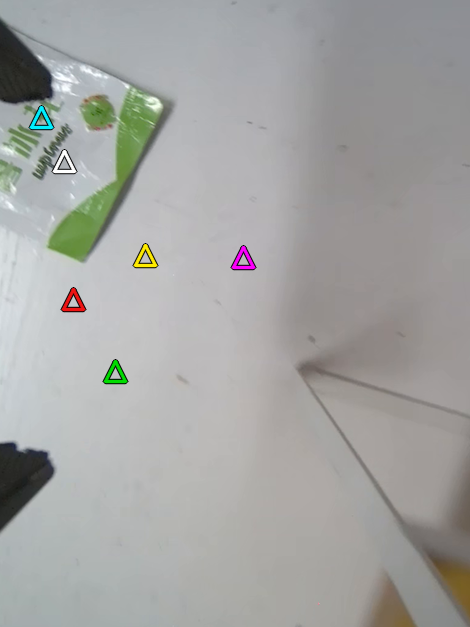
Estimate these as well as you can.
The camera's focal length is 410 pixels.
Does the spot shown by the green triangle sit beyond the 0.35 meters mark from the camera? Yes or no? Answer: no
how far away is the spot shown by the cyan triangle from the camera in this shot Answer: 0.233 meters
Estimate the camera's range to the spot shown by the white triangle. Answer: 0.237 meters
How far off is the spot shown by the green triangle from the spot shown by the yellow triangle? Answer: 0.071 meters
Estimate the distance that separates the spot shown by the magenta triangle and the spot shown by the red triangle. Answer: 0.097 meters
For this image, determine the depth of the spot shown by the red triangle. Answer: 0.251 meters
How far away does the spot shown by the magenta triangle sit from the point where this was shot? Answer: 0.253 meters
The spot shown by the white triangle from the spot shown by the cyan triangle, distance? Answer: 0.027 meters
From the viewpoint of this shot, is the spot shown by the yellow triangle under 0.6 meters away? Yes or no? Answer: yes
